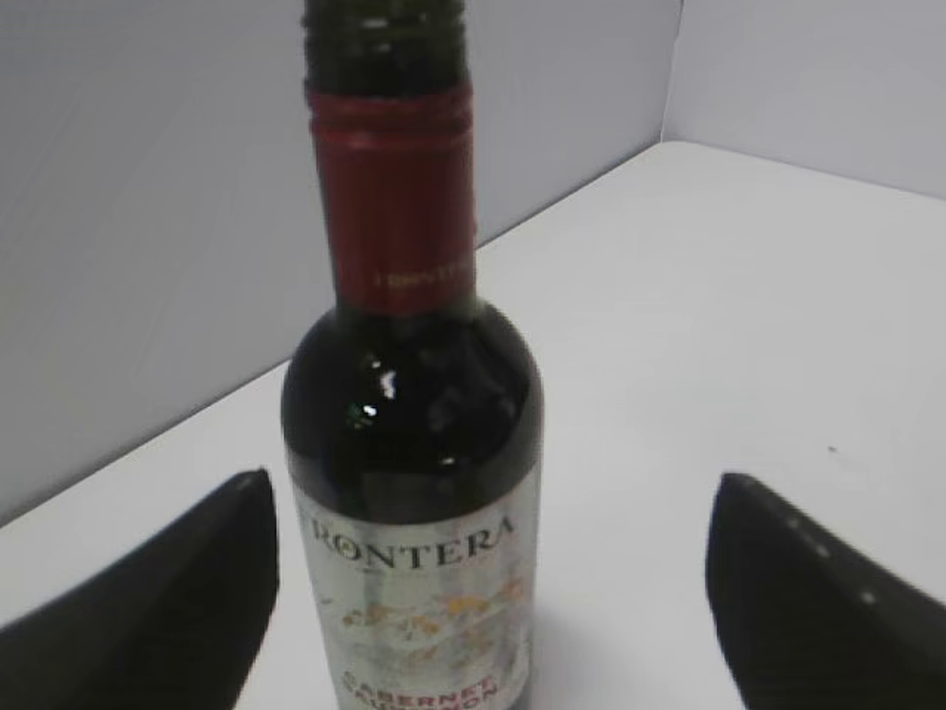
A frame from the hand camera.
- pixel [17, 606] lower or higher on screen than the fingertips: Lower
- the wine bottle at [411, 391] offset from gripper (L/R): Left by 1.4 centimeters
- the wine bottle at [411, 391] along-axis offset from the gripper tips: 1.7 centimeters
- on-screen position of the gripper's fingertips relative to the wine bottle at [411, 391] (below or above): Below
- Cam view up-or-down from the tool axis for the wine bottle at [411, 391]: Up
